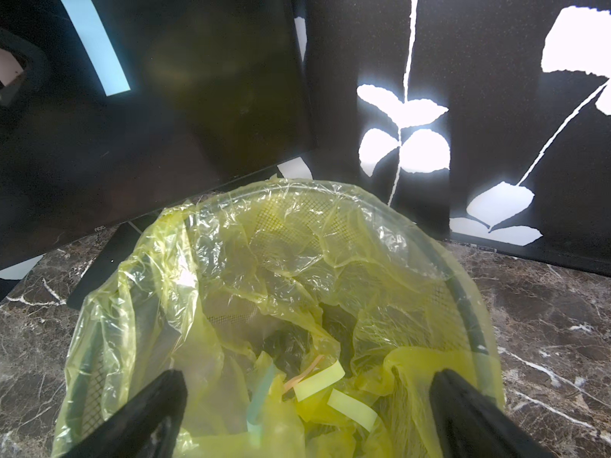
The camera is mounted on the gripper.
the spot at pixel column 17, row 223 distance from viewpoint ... 30 cm
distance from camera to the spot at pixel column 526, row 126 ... 32 cm
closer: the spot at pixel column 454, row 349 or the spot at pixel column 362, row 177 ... the spot at pixel column 454, row 349
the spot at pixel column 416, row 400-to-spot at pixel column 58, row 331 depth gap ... 30 cm
